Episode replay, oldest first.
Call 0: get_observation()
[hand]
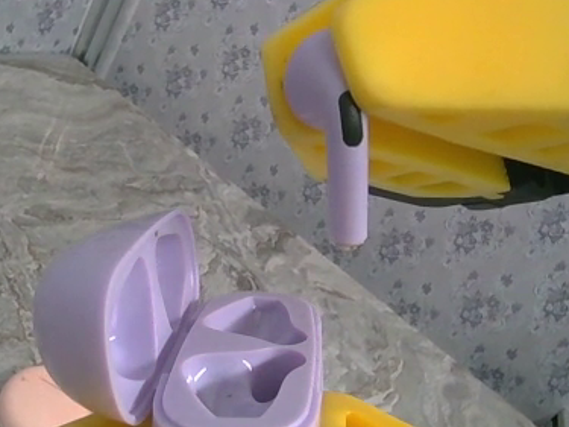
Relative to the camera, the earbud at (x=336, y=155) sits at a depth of 0.09 m.
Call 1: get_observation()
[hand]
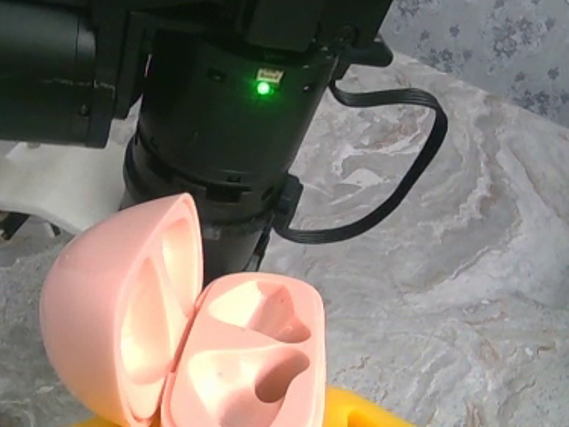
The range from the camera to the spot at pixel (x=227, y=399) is 0.08 m.
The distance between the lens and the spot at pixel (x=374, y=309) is 0.39 m.
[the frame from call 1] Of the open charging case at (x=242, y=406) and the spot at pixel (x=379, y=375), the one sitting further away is the spot at pixel (x=379, y=375).
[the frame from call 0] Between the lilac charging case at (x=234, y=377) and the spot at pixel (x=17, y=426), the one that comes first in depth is the lilac charging case at (x=234, y=377).
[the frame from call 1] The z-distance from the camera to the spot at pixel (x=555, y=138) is 0.61 m.
